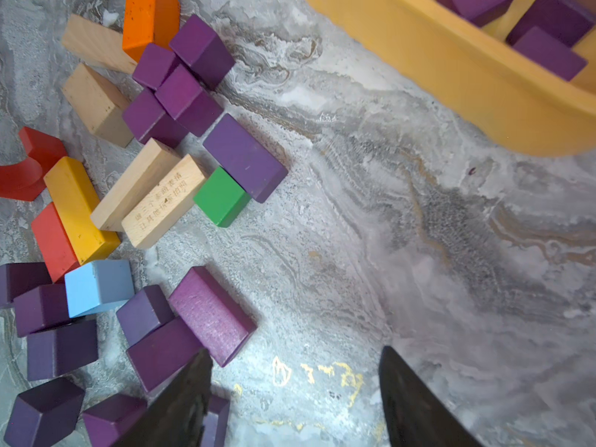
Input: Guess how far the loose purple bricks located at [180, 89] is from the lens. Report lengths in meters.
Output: It's 0.174 meters away.
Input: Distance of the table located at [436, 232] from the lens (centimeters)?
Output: I'd say 15.5 centimeters.
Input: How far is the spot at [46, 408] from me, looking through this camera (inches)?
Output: Depth: 7.0 inches.
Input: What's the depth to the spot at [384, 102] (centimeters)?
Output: The spot at [384, 102] sits about 17.0 centimeters away.
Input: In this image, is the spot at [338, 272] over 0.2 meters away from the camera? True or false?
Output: False.
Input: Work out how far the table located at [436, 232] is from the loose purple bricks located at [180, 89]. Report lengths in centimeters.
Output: About 19.3 centimeters.
